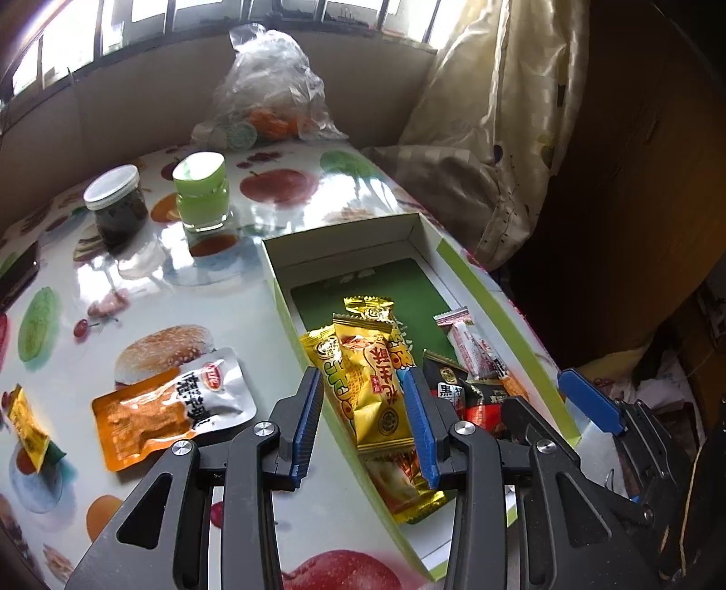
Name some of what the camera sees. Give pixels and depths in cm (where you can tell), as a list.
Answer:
- white lid [112, 184]
- small yellow packet [27, 425]
- curtain [489, 136]: 45.5 cm
- green jar [202, 189]: 20.2 cm
- open white-and-green box [472, 277]: 21.3 cm
- clear plastic bag [268, 105]

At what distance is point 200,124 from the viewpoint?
12.08 inches

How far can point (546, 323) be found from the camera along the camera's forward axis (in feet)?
2.58

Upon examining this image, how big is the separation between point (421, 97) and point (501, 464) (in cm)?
69.1

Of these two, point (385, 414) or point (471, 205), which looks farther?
point (471, 205)

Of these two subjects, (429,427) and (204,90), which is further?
(204,90)

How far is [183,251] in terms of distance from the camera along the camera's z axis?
0.711 feet

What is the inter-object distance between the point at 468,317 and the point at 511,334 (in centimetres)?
3.8

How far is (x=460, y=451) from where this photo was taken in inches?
2.72

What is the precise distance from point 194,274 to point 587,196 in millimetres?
874

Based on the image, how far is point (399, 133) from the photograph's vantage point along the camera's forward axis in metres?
0.59

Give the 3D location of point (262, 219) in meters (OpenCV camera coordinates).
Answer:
(-0.099, -0.085, 0.258)

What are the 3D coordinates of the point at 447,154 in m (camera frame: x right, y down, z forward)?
(0.179, -0.311, 0.499)

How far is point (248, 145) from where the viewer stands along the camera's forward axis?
0.35 metres

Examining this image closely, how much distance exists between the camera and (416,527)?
12.7cm

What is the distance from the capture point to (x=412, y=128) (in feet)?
1.80

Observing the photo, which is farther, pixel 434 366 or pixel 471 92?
pixel 471 92

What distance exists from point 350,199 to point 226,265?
15.9 centimetres
